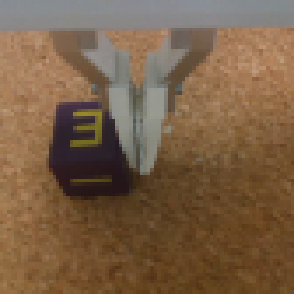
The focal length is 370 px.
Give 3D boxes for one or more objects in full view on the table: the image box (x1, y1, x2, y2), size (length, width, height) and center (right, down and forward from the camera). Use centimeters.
purple letter cube: [49, 102, 130, 196], [3.4, 3.2, 4.0], [-2.6, 0.2, 18.2] cm

